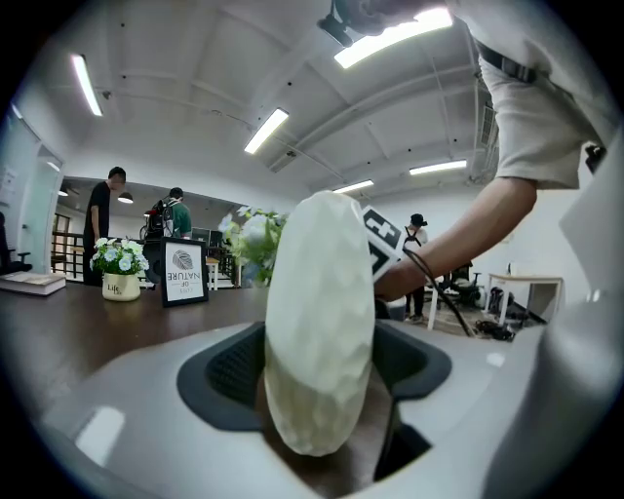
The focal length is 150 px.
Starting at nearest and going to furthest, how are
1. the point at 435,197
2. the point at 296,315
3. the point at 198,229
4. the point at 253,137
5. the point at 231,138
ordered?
the point at 296,315
the point at 253,137
the point at 231,138
the point at 435,197
the point at 198,229

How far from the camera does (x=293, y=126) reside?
2548mm

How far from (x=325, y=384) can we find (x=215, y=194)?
3.921 metres

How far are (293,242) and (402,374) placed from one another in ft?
0.351

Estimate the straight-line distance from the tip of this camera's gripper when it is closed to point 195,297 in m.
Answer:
0.490

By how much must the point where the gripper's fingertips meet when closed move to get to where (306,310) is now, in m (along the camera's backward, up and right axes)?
(0.030, 0.019, -0.013)

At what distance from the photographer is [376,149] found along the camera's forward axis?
2.956 metres

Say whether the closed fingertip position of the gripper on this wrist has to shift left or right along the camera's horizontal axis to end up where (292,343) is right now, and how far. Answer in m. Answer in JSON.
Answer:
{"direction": "left", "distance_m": 0.022}

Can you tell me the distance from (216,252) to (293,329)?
15.028 feet

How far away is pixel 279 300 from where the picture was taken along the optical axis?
0.086 m

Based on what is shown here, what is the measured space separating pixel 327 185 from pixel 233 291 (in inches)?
183.70

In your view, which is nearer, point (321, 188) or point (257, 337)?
point (257, 337)

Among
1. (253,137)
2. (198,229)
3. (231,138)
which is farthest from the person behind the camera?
(198,229)

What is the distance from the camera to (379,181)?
13.261 ft

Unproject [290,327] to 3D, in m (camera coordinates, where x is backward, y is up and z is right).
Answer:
(-0.080, -0.047, -0.015)

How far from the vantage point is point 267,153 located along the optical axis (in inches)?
131.42

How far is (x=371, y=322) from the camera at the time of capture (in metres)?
0.089

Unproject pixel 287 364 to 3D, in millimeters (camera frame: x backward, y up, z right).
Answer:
(-78, -73, -17)

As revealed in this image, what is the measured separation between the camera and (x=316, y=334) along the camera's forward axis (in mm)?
77

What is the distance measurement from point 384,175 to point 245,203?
3778 mm

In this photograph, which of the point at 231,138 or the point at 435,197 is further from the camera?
the point at 435,197

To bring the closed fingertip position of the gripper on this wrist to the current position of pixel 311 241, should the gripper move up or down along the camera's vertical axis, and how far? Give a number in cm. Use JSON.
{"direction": "up", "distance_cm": 5.8}

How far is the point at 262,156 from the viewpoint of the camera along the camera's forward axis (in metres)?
3.427

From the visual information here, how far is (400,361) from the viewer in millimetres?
68

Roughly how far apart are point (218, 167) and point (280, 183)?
1776mm

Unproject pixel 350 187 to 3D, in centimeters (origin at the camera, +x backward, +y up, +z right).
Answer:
(-361.3, 160.9, 92.9)

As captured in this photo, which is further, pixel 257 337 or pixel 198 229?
pixel 198 229
